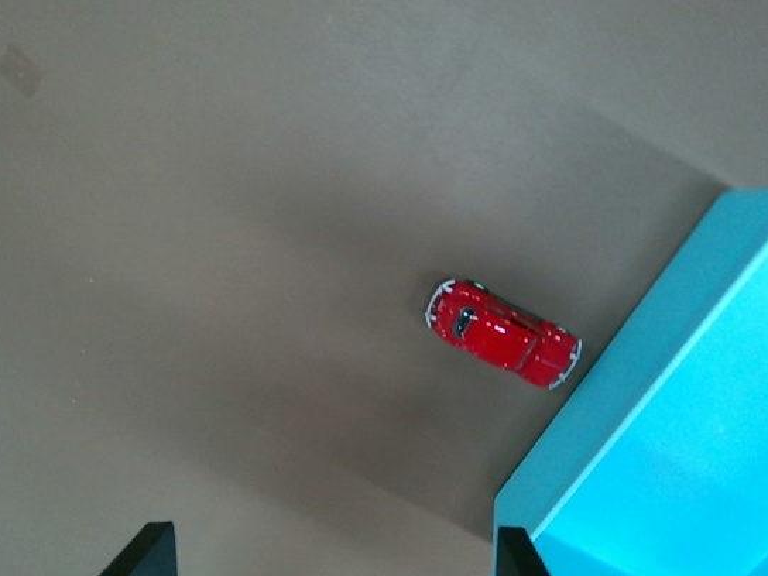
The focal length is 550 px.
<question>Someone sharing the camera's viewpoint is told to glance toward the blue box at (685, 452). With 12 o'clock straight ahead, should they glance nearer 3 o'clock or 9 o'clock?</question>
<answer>3 o'clock</answer>
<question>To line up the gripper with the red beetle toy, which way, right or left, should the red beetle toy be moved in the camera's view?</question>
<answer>left</answer>
